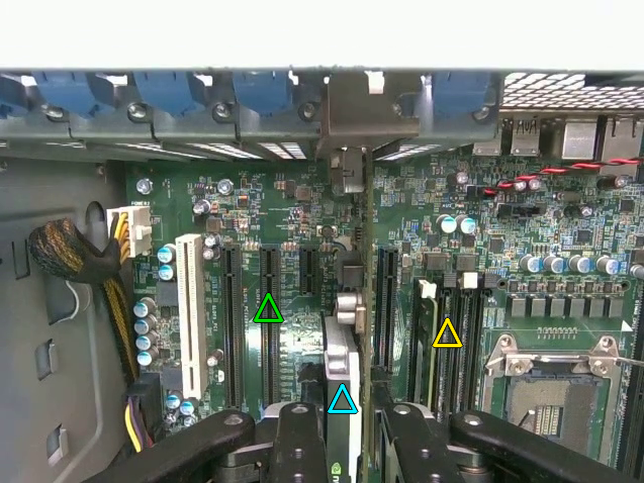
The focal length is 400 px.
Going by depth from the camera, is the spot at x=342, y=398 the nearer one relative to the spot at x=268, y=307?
Yes
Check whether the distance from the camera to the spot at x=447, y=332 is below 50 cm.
Yes
